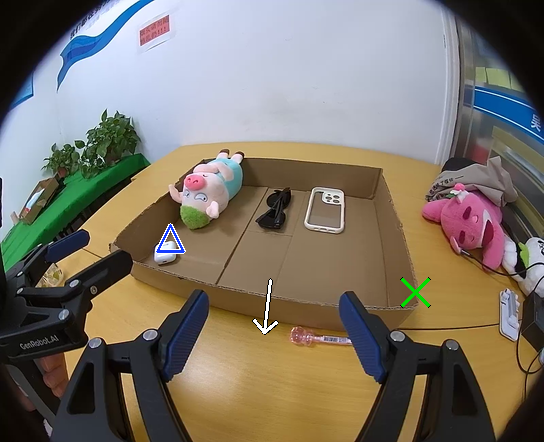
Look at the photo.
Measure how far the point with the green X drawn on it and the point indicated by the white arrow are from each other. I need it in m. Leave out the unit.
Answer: 0.190
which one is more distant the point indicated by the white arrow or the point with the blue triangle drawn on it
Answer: point with the blue triangle drawn on it
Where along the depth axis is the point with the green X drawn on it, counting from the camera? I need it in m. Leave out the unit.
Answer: 0.185
